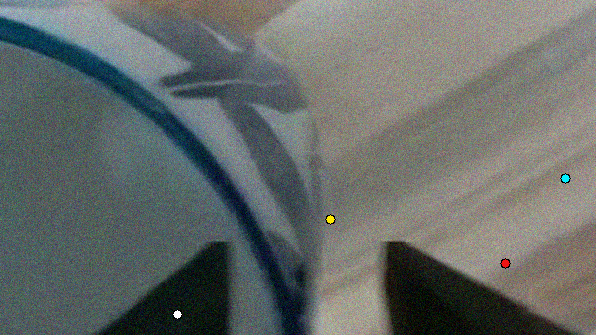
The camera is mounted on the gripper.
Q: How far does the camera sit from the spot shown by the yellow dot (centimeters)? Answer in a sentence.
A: From the lens, the spot shown by the yellow dot is about 14.7 cm away.
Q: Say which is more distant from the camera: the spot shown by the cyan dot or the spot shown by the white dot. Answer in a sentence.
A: Comparing the spot shown by the white dot and the spot shown by the cyan dot, the more distant object is the spot shown by the cyan dot.
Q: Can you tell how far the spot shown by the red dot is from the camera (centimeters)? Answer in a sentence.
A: Relative to the camera, the spot shown by the red dot sits at a depth of 14.6 cm.
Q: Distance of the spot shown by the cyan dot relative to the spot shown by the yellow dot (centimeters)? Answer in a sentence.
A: distance from the spot shown by the yellow dot to the spot shown by the cyan dot is roughly 5.6 cm
